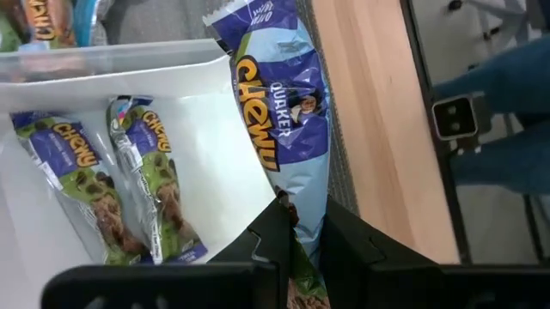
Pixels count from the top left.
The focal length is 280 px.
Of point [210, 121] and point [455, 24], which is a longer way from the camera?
point [455, 24]
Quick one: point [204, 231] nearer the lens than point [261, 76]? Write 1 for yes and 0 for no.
0
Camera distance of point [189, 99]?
225 mm
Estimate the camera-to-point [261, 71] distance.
74 mm
